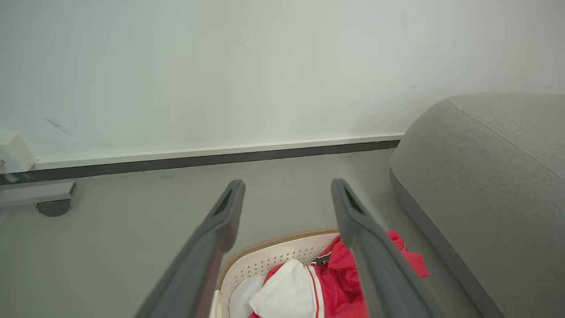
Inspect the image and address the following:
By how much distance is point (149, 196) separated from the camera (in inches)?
23.42

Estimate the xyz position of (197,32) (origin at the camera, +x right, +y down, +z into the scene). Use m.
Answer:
(-0.185, -0.298, 0.457)

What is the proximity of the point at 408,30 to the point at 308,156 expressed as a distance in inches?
18.34

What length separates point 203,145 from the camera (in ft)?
2.145

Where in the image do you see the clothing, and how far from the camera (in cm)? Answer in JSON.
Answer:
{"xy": [335, 282], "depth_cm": 37.2}

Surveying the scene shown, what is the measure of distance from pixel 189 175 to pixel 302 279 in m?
0.468

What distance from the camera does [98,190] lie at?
589 mm

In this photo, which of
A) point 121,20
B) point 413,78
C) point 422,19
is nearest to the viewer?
point 121,20

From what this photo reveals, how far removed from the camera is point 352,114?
0.712 metres

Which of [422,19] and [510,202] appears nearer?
[510,202]

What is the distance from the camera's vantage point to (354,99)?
2.206ft

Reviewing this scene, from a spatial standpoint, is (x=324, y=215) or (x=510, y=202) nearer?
(x=510, y=202)

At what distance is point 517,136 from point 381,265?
19.27 inches

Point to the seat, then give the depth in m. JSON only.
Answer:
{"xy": [486, 176], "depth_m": 0.373}

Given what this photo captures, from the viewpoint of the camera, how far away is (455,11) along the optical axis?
552 mm

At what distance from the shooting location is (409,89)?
0.695m

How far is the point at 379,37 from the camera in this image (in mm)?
559

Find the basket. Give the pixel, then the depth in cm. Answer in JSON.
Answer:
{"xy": [273, 254], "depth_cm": 39.4}

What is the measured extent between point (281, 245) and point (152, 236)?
0.341 metres

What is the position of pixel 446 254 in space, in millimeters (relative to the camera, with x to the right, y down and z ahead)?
(371, 195, 475)
